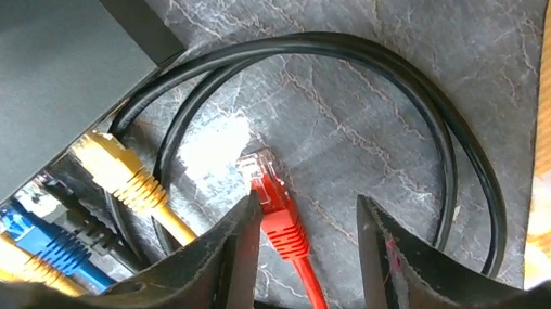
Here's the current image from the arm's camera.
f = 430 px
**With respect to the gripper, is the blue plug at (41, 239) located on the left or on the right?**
In the photo, the blue plug at (41, 239) is found to the left of the gripper.

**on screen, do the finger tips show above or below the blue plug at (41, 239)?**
In the photo, the finger tips are above the blue plug at (41, 239).

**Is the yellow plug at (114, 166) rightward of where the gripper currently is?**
No

